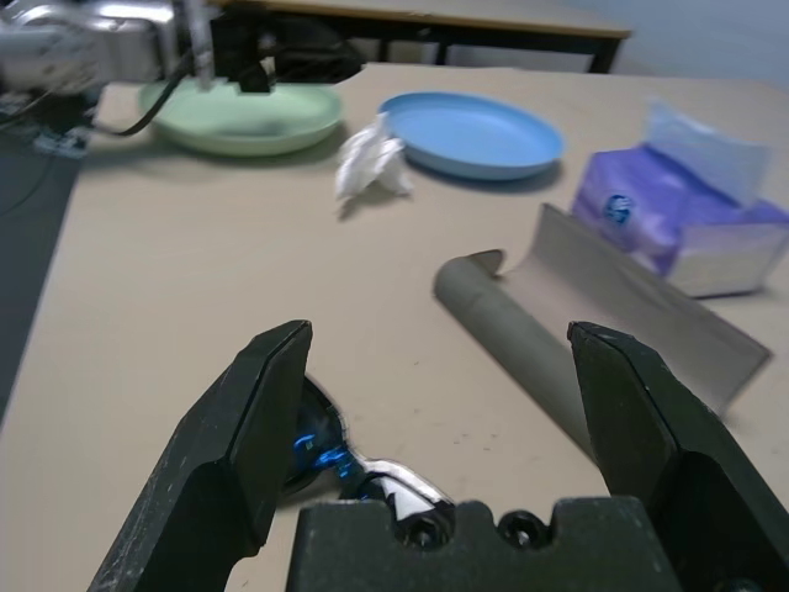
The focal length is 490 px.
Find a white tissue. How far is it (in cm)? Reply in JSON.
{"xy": [371, 154], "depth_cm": 37.0}
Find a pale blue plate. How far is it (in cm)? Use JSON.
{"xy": [472, 136], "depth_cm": 51.5}
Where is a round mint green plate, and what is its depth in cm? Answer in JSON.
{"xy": [226, 122], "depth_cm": 46.1}
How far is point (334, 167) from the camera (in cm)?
42.3
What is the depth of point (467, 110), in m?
0.562
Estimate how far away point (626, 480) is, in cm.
9.1
